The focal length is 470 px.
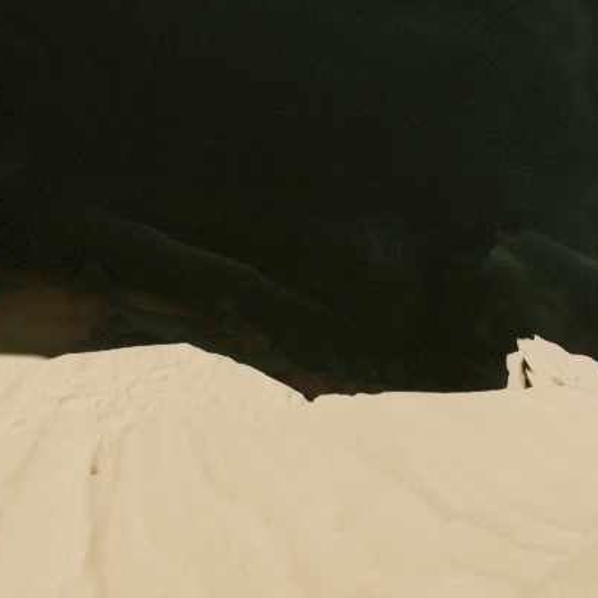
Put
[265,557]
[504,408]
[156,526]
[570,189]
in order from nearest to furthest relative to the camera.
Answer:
[265,557], [156,526], [504,408], [570,189]

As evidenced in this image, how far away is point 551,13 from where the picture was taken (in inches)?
954

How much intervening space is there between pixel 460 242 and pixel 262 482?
92.1 feet

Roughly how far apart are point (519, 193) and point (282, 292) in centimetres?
1682

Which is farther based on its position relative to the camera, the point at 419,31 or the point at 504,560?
the point at 419,31

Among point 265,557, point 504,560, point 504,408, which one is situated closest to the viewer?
point 504,560

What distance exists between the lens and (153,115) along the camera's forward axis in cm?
2301

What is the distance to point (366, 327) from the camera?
30170mm

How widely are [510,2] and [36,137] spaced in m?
23.5

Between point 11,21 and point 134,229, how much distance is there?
9467 mm

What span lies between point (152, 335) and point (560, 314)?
24.6 m

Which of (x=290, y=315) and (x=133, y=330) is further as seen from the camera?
(x=290, y=315)

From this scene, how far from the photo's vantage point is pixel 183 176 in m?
23.4

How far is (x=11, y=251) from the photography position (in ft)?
84.6

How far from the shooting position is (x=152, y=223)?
23.6 meters

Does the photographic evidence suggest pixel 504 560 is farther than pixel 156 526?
No

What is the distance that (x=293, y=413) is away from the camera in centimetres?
1026

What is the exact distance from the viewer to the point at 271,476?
707cm

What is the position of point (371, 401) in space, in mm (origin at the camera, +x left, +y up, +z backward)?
(-1507, -2094, -9256)

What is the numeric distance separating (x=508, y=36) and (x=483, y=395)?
2418 centimetres

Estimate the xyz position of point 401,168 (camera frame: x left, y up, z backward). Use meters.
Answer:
(-6.02, 7.34, -27.21)

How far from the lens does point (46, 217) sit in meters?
24.7

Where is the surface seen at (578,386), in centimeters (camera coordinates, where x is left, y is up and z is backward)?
(-575, -181, -893)
